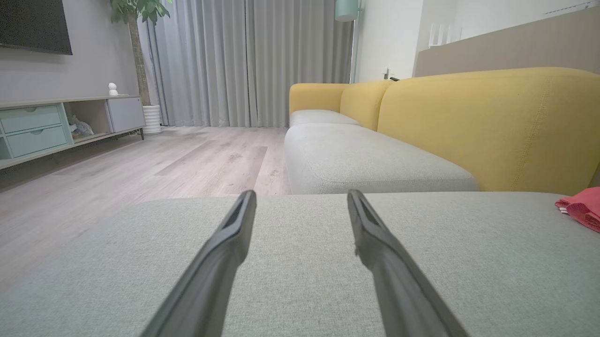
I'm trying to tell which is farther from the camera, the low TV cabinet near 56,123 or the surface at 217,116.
the surface at 217,116
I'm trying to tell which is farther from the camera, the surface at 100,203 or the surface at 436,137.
the surface at 100,203
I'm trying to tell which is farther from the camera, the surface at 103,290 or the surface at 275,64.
the surface at 275,64
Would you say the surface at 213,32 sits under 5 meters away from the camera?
yes
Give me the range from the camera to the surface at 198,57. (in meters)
3.31 meters
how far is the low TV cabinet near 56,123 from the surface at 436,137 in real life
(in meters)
2.43 meters
